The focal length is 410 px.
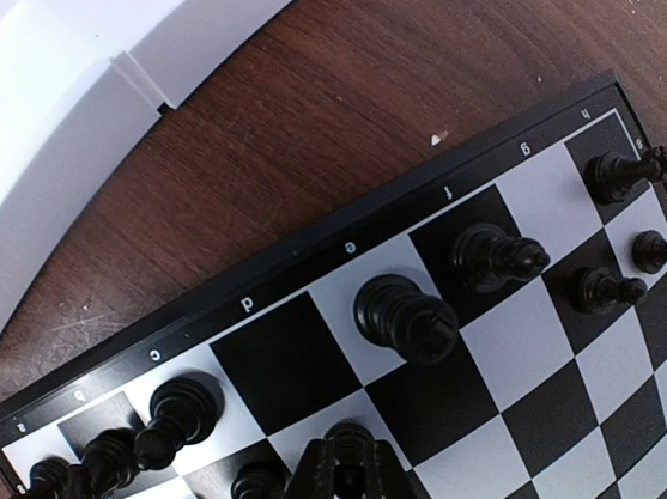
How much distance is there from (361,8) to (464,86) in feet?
0.154

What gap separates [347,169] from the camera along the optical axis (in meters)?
0.127

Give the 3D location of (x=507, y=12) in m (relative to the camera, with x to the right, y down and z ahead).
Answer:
(0.069, -0.095, 0.134)

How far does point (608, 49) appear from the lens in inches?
5.40

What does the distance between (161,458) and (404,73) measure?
0.440 ft

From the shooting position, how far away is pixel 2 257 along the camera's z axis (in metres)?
0.093

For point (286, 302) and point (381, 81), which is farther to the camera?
point (381, 81)

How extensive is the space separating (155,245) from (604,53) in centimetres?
19.6

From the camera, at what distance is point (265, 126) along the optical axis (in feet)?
0.413

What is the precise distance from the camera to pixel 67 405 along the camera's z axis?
0.337 feet

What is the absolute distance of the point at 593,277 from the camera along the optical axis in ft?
0.359

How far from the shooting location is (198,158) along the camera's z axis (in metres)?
0.124

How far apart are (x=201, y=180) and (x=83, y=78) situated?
0.051 metres

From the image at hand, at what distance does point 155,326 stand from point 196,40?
0.273 feet

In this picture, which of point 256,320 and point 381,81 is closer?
point 256,320

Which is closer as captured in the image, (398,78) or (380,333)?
(380,333)

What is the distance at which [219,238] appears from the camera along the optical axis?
0.124m

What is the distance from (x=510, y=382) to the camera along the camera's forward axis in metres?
0.112

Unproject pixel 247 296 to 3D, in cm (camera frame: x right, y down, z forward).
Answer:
(-2.3, 1.3, 10.8)

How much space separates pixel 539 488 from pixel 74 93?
0.604 feet

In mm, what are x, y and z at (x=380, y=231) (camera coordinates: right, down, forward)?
(13, -5, 111)
